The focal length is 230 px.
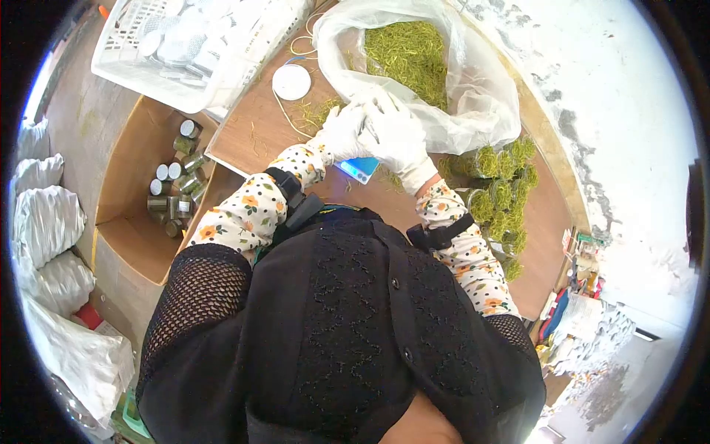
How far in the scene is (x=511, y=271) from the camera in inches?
22.93

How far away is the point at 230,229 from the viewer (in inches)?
9.30

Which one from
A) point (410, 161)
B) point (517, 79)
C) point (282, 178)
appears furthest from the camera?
point (517, 79)

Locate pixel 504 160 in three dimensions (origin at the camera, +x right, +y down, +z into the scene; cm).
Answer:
(40.7, -15.7, 52.3)

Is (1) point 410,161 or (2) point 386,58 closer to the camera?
(1) point 410,161

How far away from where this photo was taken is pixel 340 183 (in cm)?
51.6

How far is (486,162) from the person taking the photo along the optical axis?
48.6 centimetres

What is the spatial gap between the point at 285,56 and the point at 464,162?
53.2 centimetres

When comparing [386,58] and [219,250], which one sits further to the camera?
[386,58]

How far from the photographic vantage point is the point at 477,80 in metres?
0.498

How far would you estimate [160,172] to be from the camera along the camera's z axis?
2.803 ft

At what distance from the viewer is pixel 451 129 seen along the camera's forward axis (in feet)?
1.508

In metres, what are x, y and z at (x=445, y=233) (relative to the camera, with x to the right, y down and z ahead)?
(0.141, 0.026, 0.346)

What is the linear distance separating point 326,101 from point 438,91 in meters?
0.329

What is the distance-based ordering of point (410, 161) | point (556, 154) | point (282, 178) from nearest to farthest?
1. point (282, 178)
2. point (410, 161)
3. point (556, 154)

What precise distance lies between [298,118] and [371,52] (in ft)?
0.889

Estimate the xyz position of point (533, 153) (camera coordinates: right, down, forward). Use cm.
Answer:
(59.2, -21.5, 57.2)

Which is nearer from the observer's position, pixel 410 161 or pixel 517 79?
pixel 410 161

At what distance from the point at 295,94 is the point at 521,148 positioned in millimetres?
654

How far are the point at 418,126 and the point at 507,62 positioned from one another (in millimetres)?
569

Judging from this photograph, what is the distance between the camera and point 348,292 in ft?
0.571

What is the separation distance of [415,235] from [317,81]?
0.413 metres

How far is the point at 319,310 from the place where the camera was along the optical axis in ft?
0.499
